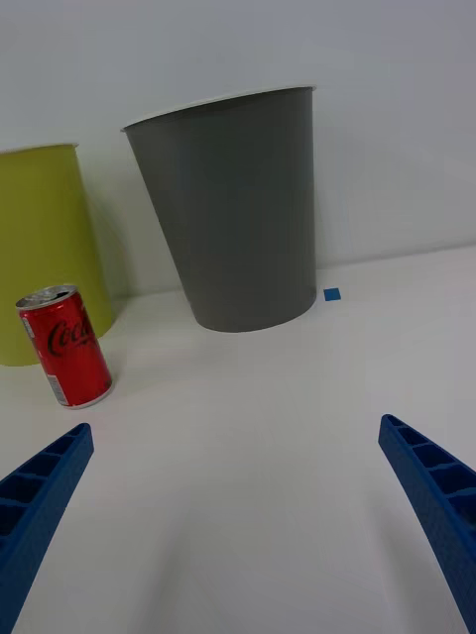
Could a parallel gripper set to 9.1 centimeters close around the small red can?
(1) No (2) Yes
2
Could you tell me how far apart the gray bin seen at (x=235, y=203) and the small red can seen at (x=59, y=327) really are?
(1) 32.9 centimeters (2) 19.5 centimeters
2
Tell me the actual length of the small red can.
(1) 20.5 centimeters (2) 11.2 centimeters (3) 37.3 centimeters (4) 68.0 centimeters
2
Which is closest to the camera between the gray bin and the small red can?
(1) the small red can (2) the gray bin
1
